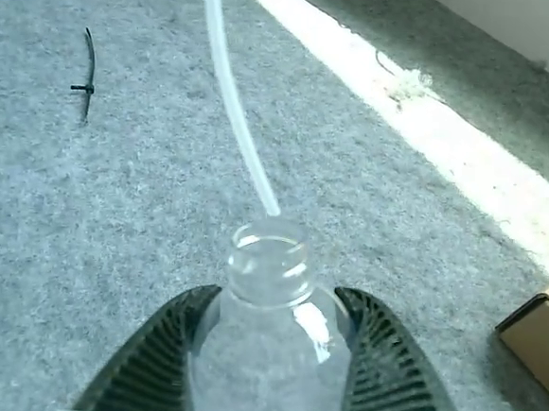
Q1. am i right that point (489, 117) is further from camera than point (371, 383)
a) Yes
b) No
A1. a) Yes

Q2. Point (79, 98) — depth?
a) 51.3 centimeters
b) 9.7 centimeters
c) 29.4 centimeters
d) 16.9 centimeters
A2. c) 29.4 centimeters

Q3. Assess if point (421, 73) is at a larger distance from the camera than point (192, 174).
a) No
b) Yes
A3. b) Yes

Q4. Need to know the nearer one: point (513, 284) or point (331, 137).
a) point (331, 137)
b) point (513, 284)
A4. b) point (513, 284)

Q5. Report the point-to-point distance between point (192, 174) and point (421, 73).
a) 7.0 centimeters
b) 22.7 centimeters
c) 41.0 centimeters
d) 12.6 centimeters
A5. b) 22.7 centimeters

